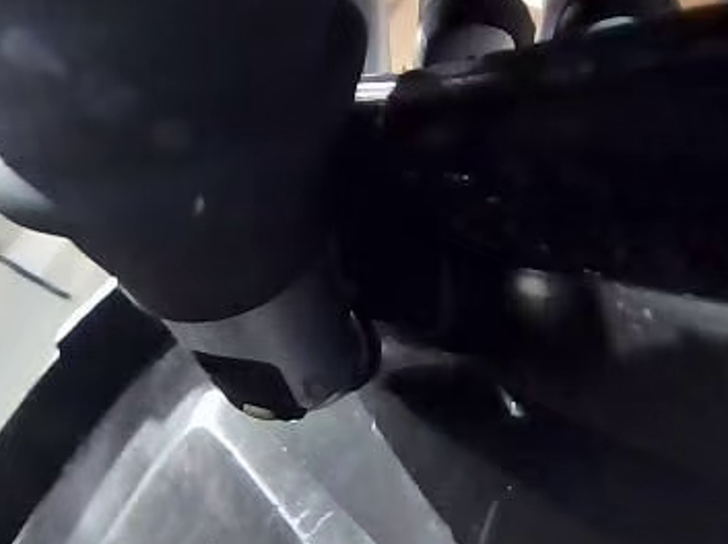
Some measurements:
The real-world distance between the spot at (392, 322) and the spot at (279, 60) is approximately five centimetres.
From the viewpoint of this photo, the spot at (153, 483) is fifteen centimetres away.
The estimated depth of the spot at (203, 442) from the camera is fifteen centimetres.
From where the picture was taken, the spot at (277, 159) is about seven centimetres away.
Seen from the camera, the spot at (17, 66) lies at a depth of five centimetres.
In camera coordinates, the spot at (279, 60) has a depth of six centimetres.
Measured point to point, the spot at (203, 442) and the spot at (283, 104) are eleven centimetres apart.
